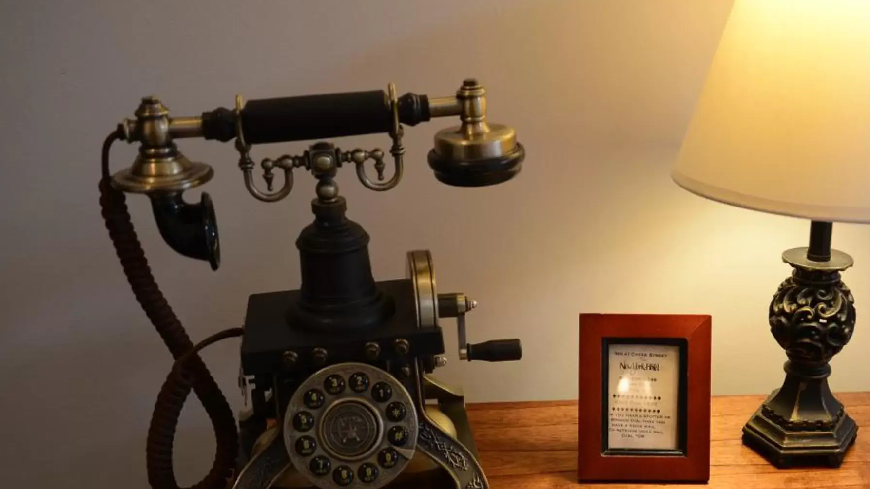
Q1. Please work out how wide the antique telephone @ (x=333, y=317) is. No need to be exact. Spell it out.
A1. twenty-eight centimetres

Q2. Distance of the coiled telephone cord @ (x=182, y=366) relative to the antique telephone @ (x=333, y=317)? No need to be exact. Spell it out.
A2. twelve centimetres

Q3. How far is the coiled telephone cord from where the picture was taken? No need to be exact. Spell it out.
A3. ninety centimetres

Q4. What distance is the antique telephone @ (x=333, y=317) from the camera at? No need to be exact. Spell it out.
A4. eighty-seven centimetres

